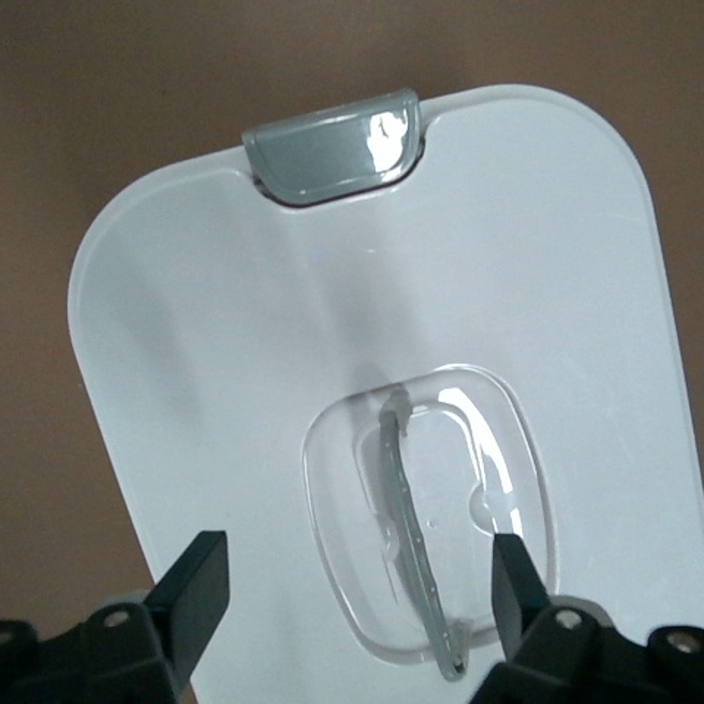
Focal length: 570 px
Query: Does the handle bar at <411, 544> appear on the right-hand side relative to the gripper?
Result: yep
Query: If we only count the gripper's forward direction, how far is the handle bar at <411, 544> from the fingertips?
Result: about 6.2 centimetres
